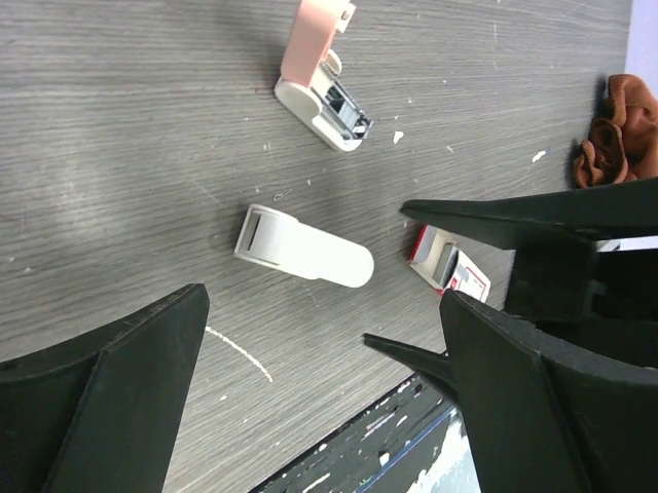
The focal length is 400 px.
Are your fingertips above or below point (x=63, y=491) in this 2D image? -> above
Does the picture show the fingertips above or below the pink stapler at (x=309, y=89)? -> below
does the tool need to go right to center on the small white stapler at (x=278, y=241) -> no
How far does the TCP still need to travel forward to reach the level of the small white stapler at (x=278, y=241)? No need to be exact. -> 4 centimetres
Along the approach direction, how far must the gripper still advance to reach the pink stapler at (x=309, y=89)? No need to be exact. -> 10 centimetres
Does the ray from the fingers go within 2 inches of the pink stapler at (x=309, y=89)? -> yes
